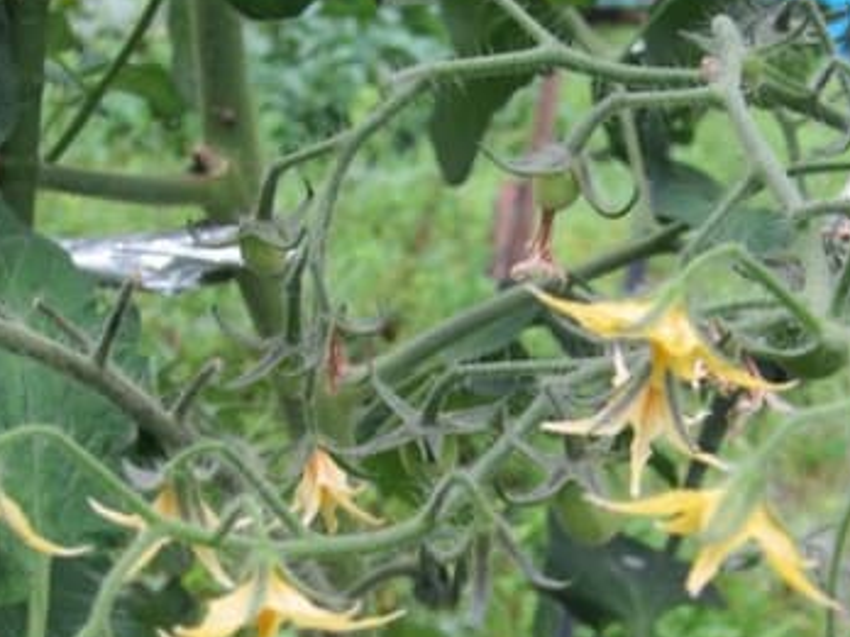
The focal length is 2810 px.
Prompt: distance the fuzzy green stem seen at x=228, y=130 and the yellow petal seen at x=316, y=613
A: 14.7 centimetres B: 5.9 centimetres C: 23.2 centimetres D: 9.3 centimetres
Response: C

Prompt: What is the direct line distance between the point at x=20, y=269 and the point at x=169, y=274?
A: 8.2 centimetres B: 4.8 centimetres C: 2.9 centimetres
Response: C

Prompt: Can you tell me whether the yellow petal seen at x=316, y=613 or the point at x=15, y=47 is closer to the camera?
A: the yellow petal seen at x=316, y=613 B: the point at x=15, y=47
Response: A

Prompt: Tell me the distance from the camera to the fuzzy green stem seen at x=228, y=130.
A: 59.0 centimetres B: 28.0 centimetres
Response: A

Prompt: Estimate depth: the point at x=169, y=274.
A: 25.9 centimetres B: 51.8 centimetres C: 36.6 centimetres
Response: B

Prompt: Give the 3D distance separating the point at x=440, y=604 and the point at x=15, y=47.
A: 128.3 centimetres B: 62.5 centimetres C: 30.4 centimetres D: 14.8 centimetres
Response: D

